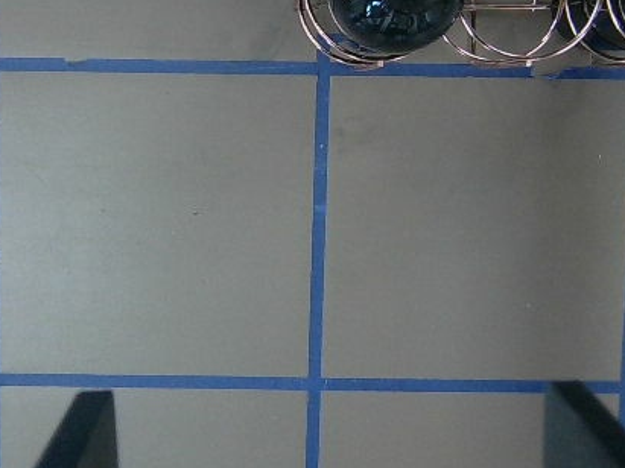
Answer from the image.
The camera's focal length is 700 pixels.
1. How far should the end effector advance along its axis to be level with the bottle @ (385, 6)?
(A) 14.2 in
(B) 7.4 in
B
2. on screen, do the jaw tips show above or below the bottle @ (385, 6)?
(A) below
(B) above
A
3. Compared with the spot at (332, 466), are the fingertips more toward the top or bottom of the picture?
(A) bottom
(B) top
B
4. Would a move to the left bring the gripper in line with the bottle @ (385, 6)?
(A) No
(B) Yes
A
